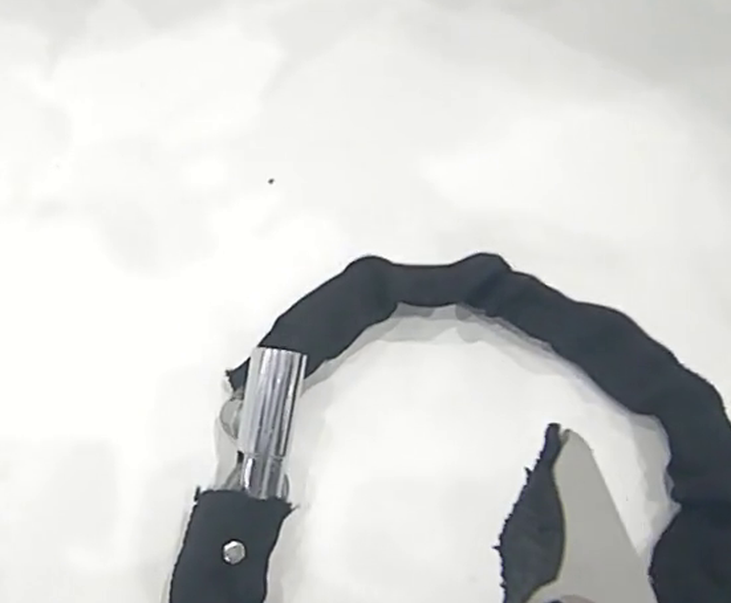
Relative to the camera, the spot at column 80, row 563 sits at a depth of 194 millimeters.
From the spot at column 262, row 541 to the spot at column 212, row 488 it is 33 millimeters.
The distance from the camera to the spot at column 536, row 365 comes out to 285 millimeters.
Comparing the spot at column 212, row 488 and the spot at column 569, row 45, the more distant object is the spot at column 569, row 45.
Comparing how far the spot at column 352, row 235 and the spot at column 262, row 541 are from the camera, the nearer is the spot at column 262, row 541.
